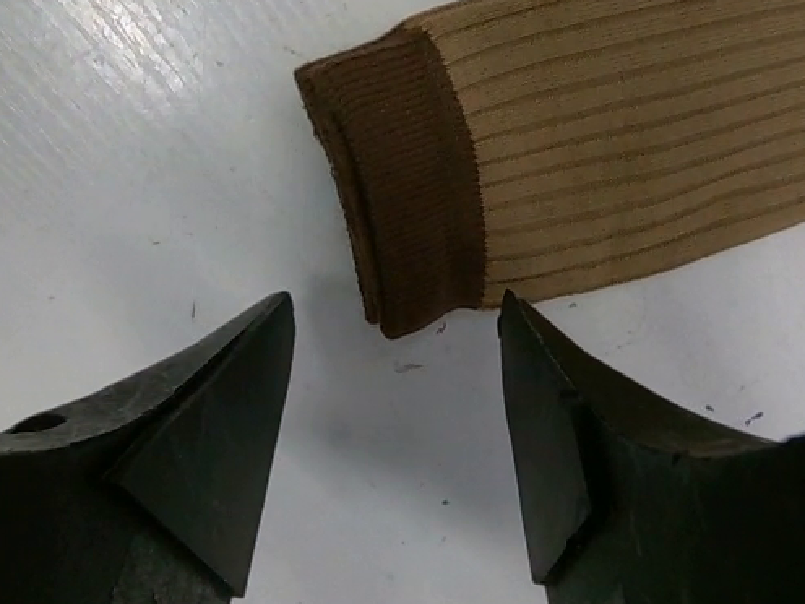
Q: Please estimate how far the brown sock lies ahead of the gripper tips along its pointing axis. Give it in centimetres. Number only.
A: 3.8
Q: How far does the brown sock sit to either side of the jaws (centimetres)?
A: 4.6 to the right
